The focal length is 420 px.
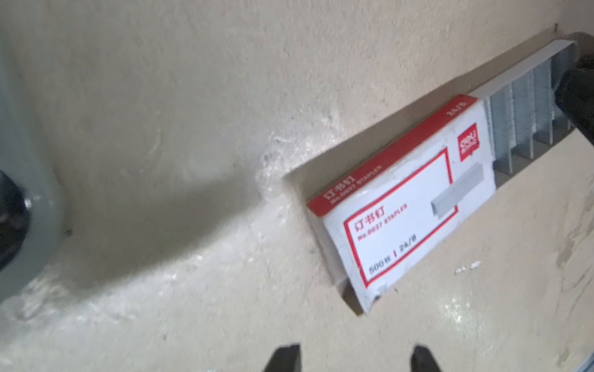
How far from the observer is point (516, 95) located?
0.147m

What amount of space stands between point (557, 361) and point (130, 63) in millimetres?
284

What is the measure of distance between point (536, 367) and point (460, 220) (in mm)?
154

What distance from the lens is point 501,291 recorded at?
0.200 meters

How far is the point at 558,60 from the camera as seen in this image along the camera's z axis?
151 millimetres

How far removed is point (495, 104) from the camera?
5.62 inches

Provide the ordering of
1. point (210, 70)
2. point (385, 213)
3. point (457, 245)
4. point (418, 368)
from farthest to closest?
point (457, 245) → point (385, 213) → point (210, 70) → point (418, 368)

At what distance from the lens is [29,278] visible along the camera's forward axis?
10.1 cm

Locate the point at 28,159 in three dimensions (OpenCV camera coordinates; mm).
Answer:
(-53, -6, 92)

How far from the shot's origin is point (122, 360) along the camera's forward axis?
0.126 metres

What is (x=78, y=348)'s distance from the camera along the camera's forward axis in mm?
119

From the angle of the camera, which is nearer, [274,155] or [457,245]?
[274,155]

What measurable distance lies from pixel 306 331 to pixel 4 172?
0.099m

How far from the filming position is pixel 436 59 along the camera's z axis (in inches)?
5.28

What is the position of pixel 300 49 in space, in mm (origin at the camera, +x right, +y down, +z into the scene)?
(1, -35, 113)

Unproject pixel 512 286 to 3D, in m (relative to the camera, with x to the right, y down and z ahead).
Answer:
(0.108, 0.047, 0.204)

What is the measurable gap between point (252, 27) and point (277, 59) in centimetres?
1.0

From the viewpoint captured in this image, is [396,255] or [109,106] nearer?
[109,106]

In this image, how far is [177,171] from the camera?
11.2 cm

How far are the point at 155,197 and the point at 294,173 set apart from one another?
0.125ft

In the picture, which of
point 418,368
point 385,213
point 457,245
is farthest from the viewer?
point 457,245

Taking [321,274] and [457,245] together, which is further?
[457,245]
